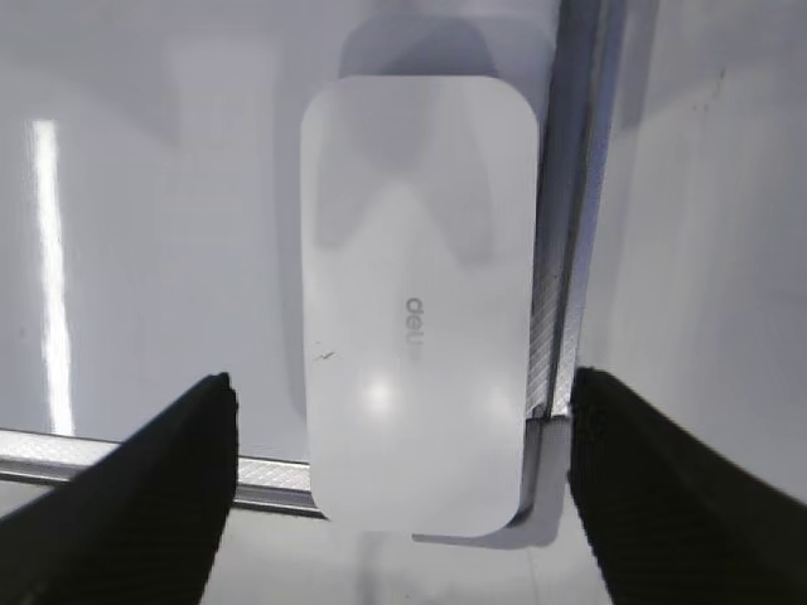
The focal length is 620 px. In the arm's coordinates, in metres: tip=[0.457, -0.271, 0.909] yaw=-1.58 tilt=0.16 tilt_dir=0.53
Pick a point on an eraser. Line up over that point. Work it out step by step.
Eraser: at (416, 303)
Spot straight below the gripper: (412, 311)
Offset right in the image: about 0.002 m
Offset up in the image: about 0.002 m
Image right, in the arm's axes = (cos(yaw), sin(yaw)) = (cos(-1.58), sin(-1.58)) = (-0.009, -1.000)
Image up, in the arm's axes = (-sin(yaw), cos(yaw)) = (1.000, -0.009)
Move = offset right * image right + offset up * image up = 0.002 * (-0.009, -1.000) + 0.002 * (1.000, -0.009) = (0.002, -0.002) m
New position = tip + move = (0.457, -0.271) + (0.002, -0.002) = (0.459, -0.273) m
Distance to move = sqrt(0.002^2 + (-0.002)^2) = 0.003 m
Lined up before moving (within 0.02 m)? 0.003 < 0.02, so yes
